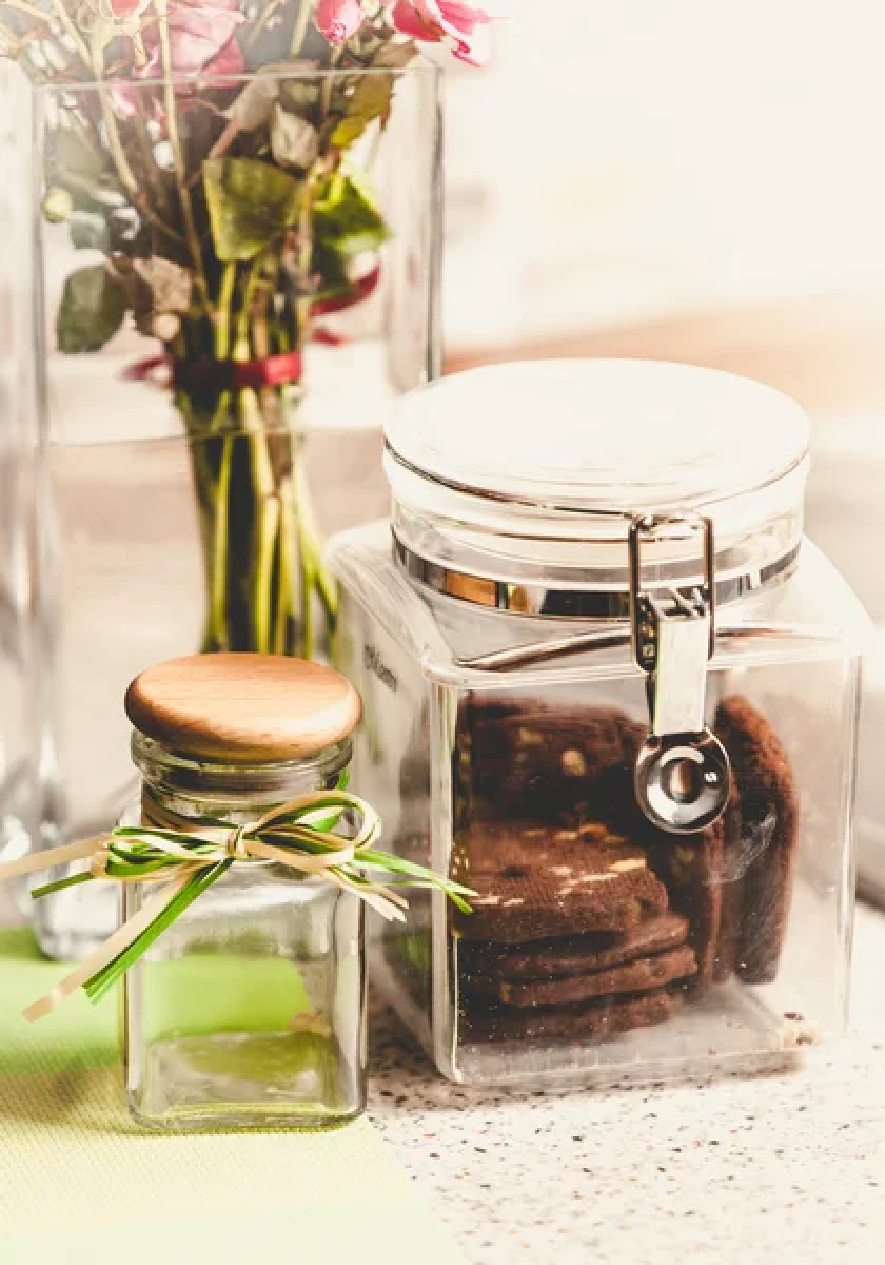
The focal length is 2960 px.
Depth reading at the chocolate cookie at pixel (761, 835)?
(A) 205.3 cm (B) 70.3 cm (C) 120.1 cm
(B) 70.3 cm
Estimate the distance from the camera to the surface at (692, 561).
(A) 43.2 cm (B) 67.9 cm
(B) 67.9 cm
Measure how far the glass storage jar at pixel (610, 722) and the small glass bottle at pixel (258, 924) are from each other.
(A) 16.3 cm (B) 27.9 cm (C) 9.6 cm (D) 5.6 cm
(C) 9.6 cm
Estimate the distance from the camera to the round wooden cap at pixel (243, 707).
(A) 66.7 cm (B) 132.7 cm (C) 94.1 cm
(A) 66.7 cm
